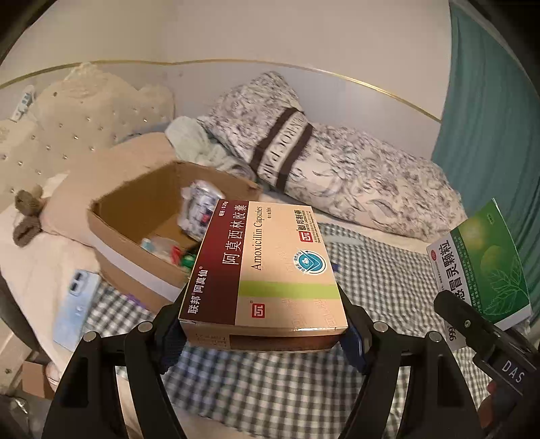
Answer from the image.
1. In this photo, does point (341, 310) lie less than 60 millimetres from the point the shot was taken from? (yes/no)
No.
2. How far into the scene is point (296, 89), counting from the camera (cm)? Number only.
108.3
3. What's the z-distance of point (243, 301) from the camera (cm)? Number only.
8.4
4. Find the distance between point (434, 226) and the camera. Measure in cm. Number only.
59.8
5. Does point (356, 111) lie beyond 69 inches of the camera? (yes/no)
No.
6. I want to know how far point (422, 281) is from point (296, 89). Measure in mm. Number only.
1242
